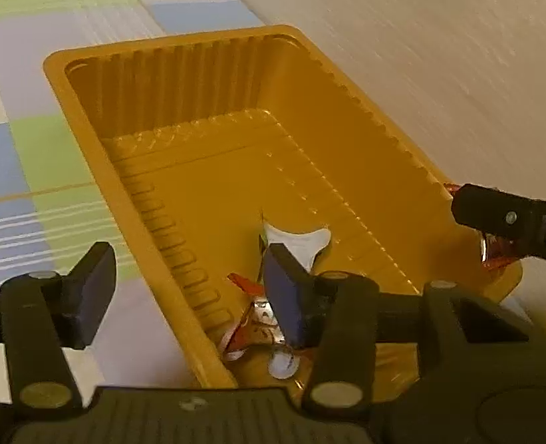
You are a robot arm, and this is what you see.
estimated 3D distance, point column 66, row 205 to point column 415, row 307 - 25.1 cm
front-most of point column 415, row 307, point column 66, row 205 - point column 415, row 307
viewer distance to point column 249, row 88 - 38.8 cm
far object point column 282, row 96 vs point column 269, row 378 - point column 282, row 96
